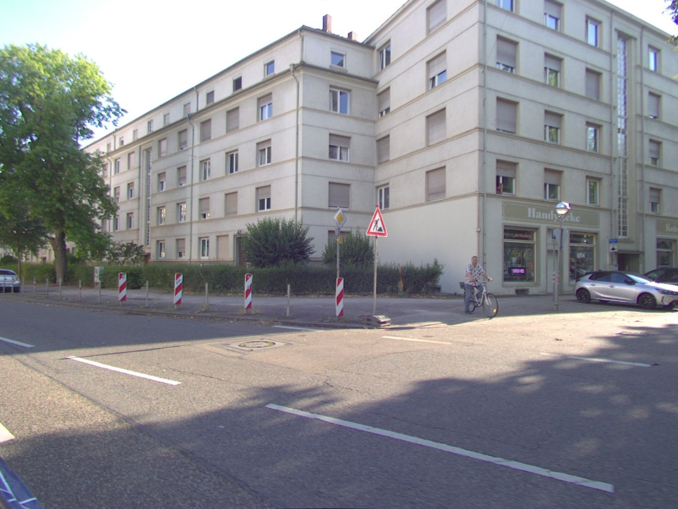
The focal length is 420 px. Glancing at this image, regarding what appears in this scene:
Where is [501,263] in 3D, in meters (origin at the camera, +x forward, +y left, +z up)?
(20.68, -7.87, -0.41)

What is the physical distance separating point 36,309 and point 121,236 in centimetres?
2989

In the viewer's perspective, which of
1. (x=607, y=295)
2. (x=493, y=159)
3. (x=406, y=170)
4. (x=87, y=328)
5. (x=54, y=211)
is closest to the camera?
(x=87, y=328)

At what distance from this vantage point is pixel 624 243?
25.9 metres

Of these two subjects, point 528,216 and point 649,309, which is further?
point 528,216

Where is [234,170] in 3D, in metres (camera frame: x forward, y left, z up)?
(30.75, 7.66, 5.95)

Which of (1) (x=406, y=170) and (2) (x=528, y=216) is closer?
(2) (x=528, y=216)

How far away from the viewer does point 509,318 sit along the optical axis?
40.7 feet

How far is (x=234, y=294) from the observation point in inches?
780

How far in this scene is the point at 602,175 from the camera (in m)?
24.8

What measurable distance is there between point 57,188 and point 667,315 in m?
33.7

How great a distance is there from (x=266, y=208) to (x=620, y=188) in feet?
72.6

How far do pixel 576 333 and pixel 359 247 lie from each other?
39.1 feet

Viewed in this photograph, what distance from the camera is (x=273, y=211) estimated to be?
2724cm

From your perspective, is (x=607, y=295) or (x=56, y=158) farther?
(x=56, y=158)

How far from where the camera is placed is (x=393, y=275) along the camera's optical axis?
18.8 m

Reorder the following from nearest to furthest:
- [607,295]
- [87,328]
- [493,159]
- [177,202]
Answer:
[87,328]
[607,295]
[493,159]
[177,202]

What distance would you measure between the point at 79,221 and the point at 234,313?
75.9 feet

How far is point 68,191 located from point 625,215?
118 feet

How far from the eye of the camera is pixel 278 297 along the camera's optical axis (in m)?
18.9

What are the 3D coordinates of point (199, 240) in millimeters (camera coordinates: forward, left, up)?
(33531, 11171, 1107)

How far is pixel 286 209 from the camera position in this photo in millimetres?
26429

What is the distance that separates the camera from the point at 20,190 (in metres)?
29.3
